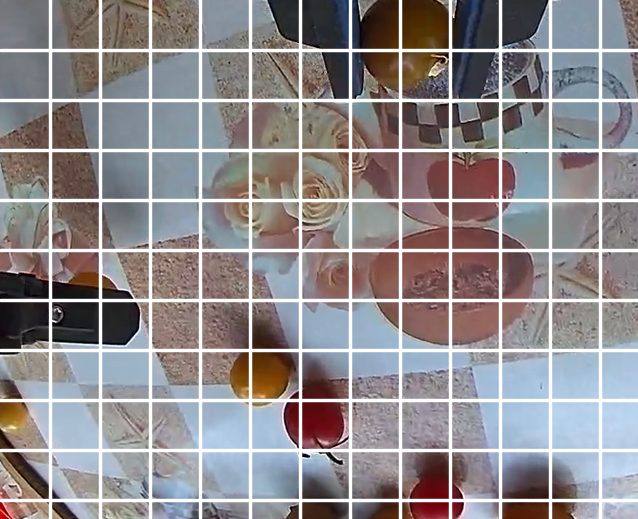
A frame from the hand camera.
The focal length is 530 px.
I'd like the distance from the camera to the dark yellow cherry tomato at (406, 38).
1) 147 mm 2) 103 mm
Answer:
2)
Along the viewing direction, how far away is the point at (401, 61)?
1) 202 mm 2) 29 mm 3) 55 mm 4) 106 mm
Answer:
4)
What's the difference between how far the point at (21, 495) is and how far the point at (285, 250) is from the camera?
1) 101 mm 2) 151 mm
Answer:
2)
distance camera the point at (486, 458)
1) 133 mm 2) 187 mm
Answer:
2)
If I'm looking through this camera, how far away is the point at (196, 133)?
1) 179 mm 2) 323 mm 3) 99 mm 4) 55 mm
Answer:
1)
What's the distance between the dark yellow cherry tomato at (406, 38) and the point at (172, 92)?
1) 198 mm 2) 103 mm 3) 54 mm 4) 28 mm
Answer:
2)
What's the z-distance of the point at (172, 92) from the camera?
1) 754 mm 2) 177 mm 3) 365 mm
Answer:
2)
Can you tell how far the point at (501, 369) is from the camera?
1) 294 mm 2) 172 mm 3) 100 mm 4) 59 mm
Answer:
2)
